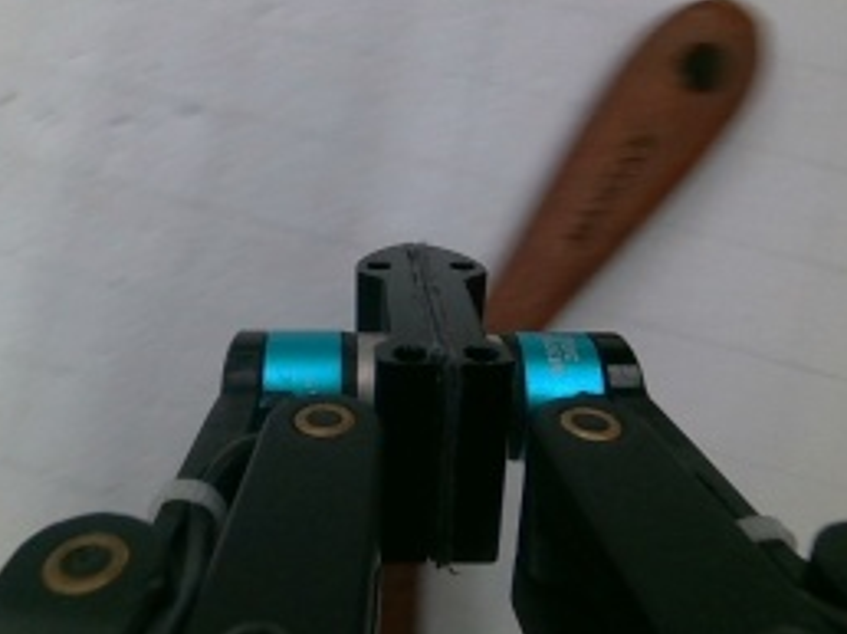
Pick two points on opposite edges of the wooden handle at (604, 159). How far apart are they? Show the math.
Actual size ≈ 1.9 cm
Edge pixels: (576, 138), (657, 199)
Apparent size = √((657 - 576)² + (199 - 138)²) = 101 px
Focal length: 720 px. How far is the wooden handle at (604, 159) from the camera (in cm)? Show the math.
Distance from the camera = focal length × actual size / apparent size = 720 × 1.9 / 101 = 13.5 cm
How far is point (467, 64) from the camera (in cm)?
14.5
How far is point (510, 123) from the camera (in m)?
0.14
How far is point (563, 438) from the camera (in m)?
0.07
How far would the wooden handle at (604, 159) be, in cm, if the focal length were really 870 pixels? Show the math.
Distance from the camera = focal length × actual size / apparent size = 870 × 1.9 / 101 = 16.4 cm
